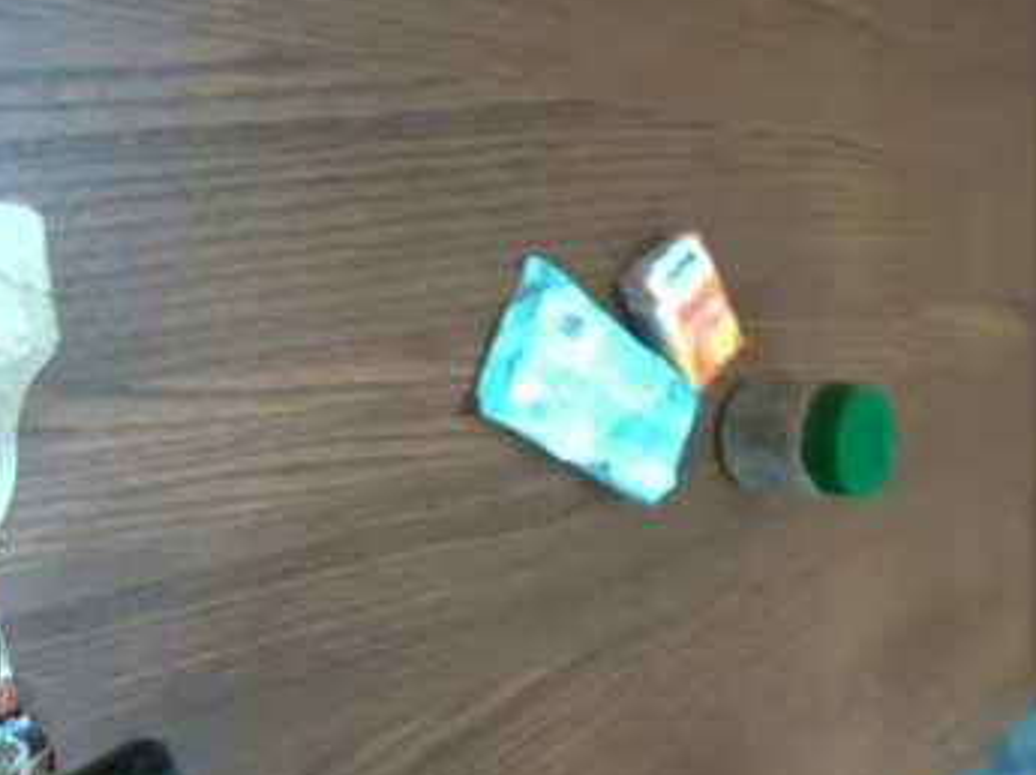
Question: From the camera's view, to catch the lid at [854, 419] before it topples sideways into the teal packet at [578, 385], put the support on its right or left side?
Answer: left

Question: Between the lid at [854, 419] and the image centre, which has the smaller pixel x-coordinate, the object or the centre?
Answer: the centre

